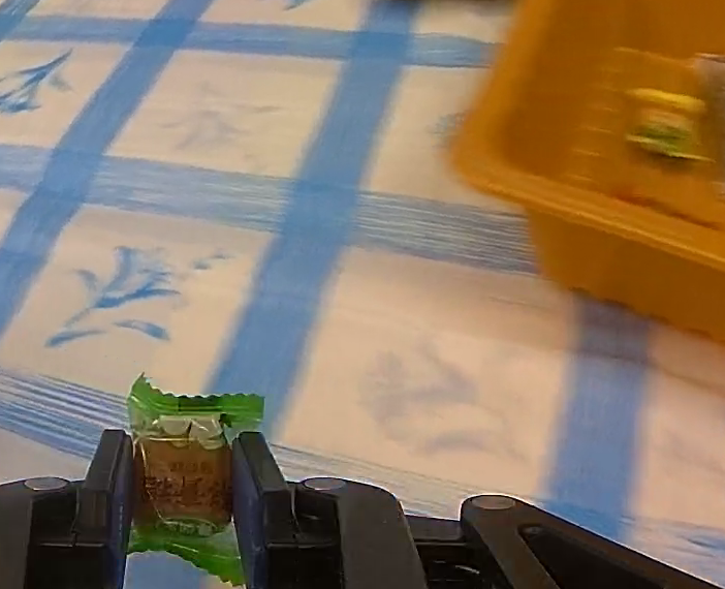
depth of the orange tray at x=697, y=262 Answer: 214 mm
Of point x=16, y=556 and the green-wrapped candy at x=190, y=462, which one is farther from the camera? Answer: the green-wrapped candy at x=190, y=462
What's the camera depth reading for point x=705, y=331? Answer: 252 mm
Distance between point x=206, y=484 and point x=499, y=308 please Answer: 164 mm
does point x=226, y=355 exceed 150 mm in distance from the camera
(yes/no) Answer: yes
